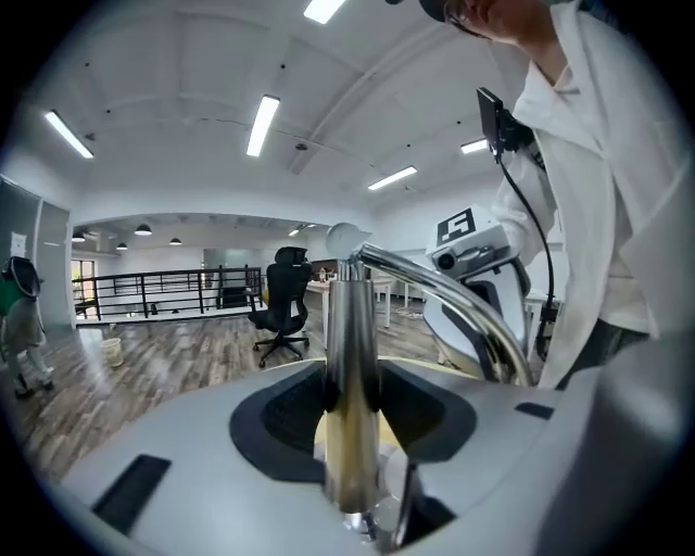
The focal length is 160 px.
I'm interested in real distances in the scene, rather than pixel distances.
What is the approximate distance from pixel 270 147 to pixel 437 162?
3.466m

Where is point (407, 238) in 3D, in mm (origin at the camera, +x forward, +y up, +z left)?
(4345, 1150, -1577)

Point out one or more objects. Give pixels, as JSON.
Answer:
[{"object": "upright post", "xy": [350, 357]}]

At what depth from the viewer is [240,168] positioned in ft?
8.925

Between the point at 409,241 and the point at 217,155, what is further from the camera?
the point at 409,241

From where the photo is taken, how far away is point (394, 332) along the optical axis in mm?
2326

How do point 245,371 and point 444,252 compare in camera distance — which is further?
point 245,371

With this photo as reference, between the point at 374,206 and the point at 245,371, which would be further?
the point at 374,206

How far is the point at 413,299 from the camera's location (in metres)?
4.500

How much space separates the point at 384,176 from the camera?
364.6 cm

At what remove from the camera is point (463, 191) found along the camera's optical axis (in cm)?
301.4

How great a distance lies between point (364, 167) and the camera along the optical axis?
344.9 centimetres

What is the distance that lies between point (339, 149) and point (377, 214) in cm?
256.6

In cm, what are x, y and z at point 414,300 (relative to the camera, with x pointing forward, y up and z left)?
(444.7, -58.1, -179.0)

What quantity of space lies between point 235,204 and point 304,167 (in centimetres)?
175.2

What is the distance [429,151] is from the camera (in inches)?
101.27

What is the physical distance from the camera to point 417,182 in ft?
11.893

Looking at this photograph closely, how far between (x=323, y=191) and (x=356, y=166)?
1090 mm
